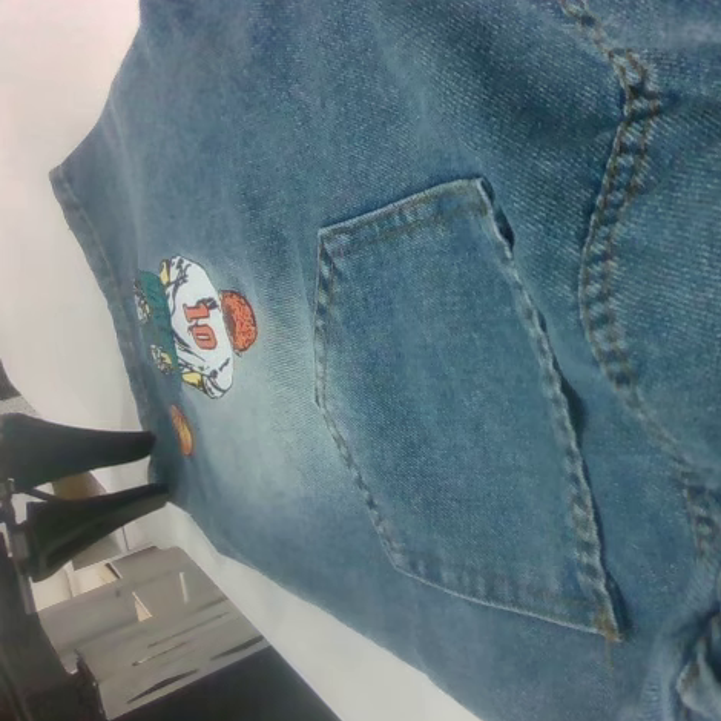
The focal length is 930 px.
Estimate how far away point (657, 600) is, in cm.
21.7
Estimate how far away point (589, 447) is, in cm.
22.3
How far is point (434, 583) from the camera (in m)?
0.30
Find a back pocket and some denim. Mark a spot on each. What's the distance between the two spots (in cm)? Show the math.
Back pocket: at (441, 401), depth ≈ 27.4 cm
Denim: at (591, 293), depth ≈ 19.3 cm
Offset across the image ≈ 4.3 cm
Depth offset = 27.4 − 19.3 = 8.1 cm
Total distance = √(offset across the image² + depth offset²) = √(4.3² + 8.1²) = 9.2 cm
